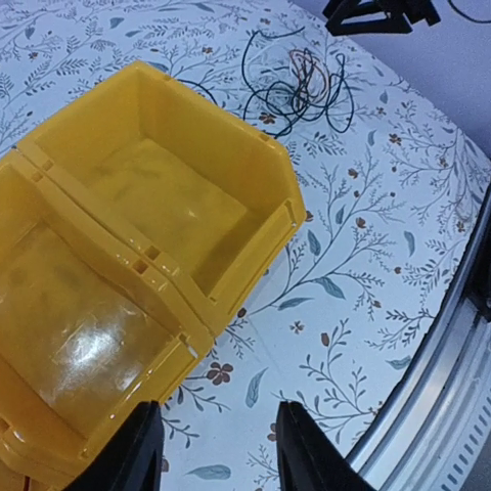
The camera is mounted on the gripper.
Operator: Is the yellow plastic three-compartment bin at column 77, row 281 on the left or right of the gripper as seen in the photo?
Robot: left
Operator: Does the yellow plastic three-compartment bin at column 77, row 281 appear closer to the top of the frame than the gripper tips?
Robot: yes
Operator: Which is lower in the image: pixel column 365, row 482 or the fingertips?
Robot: pixel column 365, row 482
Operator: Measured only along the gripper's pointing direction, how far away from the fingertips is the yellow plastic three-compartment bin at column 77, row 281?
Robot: 14.4 centimeters
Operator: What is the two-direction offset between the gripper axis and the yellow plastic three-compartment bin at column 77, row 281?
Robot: 10.6 centimeters to the left, then 4.5 centimeters down
